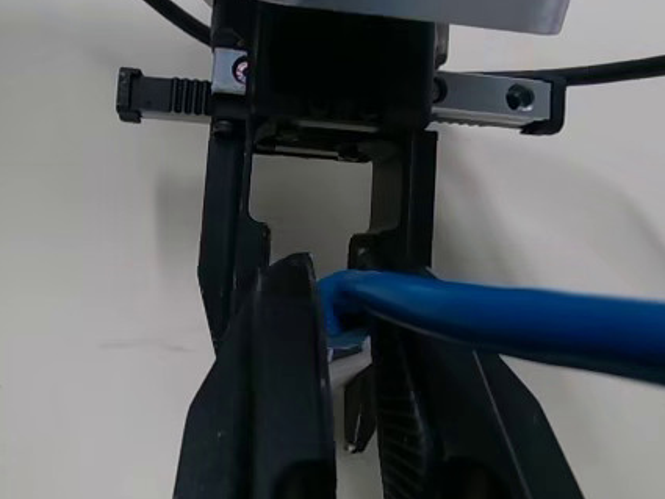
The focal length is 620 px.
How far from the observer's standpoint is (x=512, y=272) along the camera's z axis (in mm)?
205

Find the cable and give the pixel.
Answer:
(565, 330)

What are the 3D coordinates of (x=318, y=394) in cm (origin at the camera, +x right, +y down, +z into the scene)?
(-0.2, 1.5, 6.6)

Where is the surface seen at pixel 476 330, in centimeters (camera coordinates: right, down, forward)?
(1.4, 0.8, 6.4)

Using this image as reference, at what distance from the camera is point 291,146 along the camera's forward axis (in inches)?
5.55

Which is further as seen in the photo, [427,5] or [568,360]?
[427,5]

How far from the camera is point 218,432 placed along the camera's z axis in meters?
0.064

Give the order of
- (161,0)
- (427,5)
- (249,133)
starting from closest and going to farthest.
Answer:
(427,5), (249,133), (161,0)

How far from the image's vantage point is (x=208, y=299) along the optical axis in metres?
0.126

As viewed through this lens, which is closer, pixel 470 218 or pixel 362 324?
pixel 362 324

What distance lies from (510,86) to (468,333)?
3.98 inches

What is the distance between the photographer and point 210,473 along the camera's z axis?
6.1cm

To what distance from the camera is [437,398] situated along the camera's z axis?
6.8 centimetres

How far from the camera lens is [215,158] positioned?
0.132 metres

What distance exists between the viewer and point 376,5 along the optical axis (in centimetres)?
7.9

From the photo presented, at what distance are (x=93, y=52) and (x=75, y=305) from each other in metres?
0.114

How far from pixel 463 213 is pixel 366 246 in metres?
0.088

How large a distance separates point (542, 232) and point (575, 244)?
0.012m
